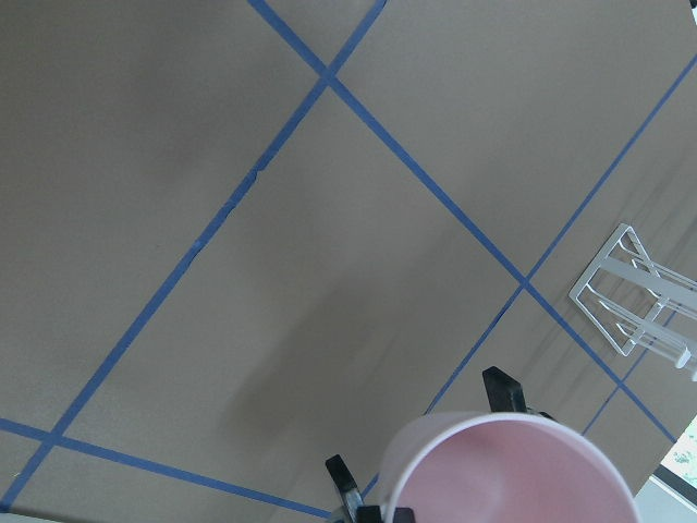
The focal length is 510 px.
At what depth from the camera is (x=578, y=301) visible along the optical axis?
74.3 centimetres

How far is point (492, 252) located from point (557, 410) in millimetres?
374

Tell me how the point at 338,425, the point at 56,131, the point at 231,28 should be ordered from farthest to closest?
the point at 338,425 > the point at 231,28 > the point at 56,131

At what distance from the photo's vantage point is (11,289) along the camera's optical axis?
1.250 feet

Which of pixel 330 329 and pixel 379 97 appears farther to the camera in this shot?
pixel 330 329

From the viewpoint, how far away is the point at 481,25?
1.626ft

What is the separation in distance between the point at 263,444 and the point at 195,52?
0.398 meters

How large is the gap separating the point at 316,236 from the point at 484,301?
0.879 ft

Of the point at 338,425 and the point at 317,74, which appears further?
the point at 338,425

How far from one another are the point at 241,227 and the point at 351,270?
131 millimetres

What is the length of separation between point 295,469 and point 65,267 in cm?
34.9

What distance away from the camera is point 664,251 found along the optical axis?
818 millimetres

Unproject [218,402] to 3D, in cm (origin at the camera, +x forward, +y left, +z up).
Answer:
(50.9, 13.1, -13.9)

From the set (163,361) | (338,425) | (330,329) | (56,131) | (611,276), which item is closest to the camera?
(56,131)

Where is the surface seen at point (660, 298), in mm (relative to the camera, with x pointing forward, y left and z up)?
(854, -526, -57)

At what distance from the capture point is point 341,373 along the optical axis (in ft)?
1.886

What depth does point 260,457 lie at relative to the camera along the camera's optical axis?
56.3 cm

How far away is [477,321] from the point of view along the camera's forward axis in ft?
2.155

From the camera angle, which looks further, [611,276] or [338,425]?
[611,276]

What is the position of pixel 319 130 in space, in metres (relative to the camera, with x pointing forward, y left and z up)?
(0.455, 0.026, 0.121)

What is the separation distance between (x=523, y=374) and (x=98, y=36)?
0.671 m

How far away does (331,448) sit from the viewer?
61.3 centimetres

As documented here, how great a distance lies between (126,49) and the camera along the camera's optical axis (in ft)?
1.184
